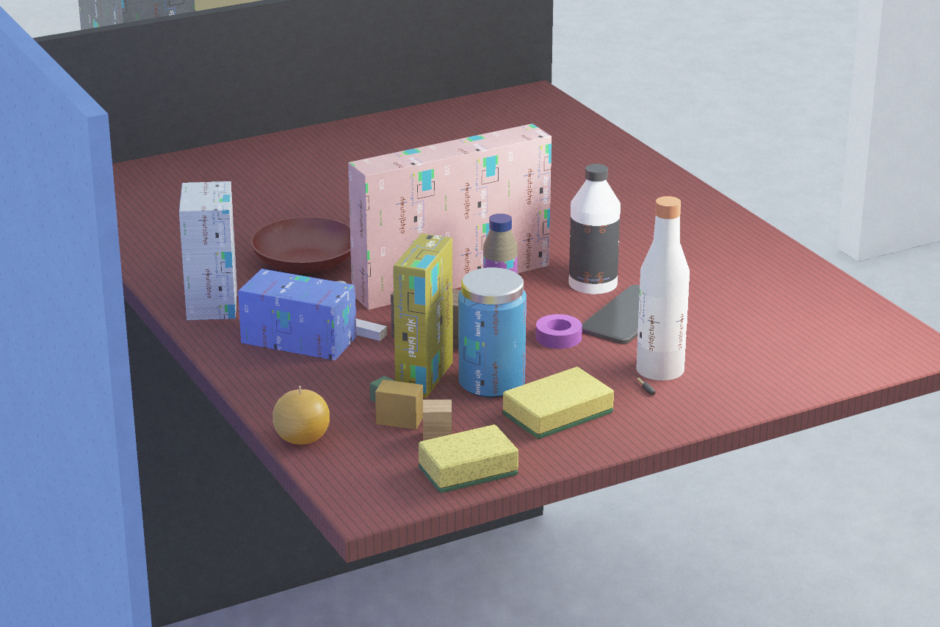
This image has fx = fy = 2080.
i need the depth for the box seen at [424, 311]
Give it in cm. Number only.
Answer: 249
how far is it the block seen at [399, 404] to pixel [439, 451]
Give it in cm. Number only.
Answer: 12
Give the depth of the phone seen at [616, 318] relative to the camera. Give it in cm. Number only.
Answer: 272
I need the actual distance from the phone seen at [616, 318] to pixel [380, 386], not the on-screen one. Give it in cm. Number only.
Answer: 39
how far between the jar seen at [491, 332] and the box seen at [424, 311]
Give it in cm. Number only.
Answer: 9
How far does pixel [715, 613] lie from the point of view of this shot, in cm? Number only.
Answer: 364
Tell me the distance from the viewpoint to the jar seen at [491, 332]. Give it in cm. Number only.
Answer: 250
